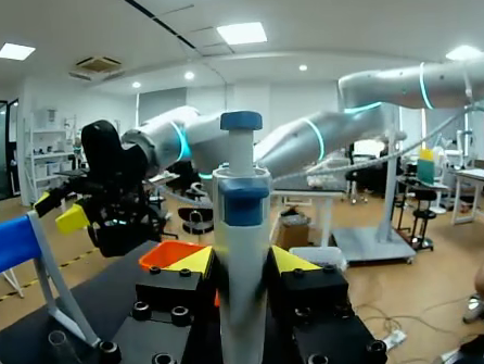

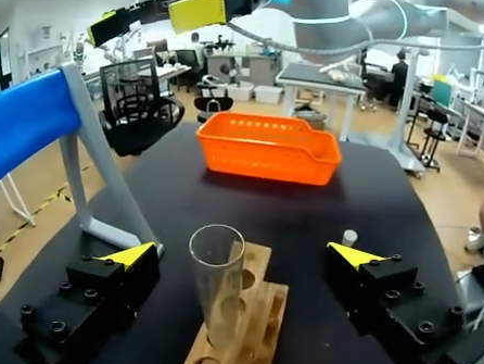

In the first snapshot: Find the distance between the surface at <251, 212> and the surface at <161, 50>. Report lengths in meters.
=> 3.87 m
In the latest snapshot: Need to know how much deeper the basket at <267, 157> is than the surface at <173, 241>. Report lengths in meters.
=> 0.10 m
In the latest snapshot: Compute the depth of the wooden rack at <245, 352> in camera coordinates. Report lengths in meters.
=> 0.18 m
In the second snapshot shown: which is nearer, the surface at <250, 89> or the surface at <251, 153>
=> The surface at <251, 153>
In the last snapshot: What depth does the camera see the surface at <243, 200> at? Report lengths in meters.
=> 0.43 m
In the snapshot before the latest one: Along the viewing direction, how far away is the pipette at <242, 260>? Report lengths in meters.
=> 0.11 m
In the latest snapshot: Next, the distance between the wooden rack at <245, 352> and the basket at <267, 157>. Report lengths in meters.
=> 0.34 m
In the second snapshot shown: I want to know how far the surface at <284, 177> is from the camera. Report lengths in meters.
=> 0.47 m
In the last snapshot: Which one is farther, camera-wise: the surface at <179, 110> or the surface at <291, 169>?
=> The surface at <179, 110>
